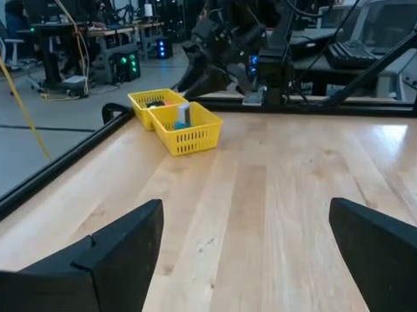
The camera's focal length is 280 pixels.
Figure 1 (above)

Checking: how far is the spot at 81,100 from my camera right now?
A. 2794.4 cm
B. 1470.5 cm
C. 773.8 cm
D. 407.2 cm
D
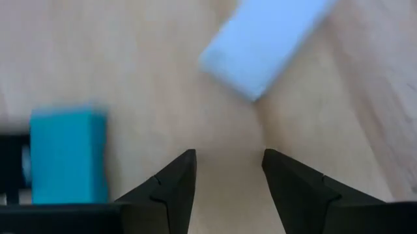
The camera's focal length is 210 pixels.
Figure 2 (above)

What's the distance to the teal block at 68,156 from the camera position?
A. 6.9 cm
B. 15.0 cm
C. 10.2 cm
C
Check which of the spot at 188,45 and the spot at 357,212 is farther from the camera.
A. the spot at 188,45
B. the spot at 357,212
A
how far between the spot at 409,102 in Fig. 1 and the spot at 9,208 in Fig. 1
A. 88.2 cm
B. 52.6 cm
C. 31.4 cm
A
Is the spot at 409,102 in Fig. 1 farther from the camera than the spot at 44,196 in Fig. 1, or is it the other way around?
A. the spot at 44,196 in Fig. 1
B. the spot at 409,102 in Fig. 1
B
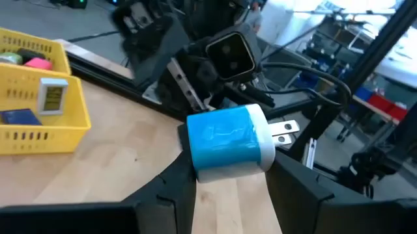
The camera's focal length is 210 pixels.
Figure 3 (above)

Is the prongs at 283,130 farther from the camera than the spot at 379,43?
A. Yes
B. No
B
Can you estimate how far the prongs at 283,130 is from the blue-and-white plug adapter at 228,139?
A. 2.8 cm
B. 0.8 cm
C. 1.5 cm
A
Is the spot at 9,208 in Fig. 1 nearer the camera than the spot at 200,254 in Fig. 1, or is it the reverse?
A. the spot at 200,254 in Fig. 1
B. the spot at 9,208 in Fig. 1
A
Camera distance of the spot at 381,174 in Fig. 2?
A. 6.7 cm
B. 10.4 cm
B
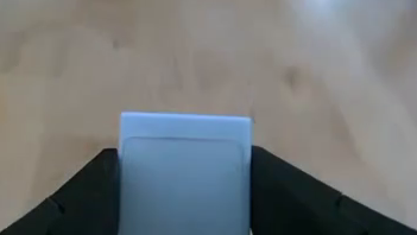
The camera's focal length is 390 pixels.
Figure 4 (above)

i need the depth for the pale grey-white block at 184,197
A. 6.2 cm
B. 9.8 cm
B
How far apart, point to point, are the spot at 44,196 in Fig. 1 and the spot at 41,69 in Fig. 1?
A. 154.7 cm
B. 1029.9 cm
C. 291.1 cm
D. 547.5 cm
D
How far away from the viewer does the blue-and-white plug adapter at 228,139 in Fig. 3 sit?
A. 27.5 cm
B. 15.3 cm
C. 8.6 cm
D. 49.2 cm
C
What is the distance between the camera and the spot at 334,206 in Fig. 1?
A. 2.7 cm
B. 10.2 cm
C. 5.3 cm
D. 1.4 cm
B
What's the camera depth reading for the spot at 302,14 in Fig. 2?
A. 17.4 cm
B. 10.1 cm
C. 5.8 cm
B
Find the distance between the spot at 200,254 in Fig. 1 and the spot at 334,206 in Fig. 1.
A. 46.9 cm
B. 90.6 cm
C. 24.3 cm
C
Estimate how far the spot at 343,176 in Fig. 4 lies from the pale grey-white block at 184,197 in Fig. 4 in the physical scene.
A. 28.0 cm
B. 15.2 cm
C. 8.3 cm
B
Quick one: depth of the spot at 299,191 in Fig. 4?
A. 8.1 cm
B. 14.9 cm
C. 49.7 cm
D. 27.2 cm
A
